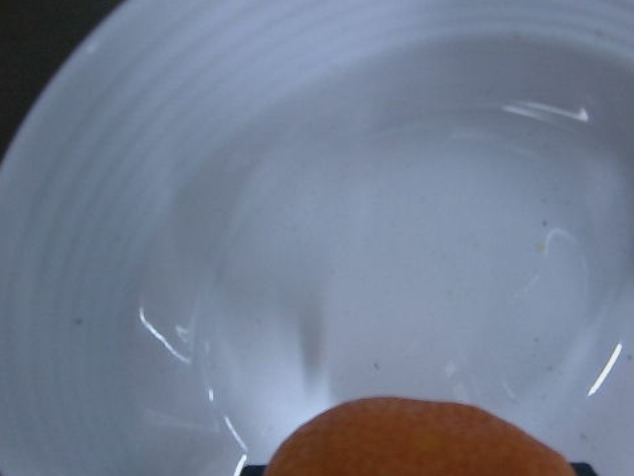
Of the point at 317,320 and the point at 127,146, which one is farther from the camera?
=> point at 317,320
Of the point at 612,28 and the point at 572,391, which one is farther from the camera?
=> point at 572,391
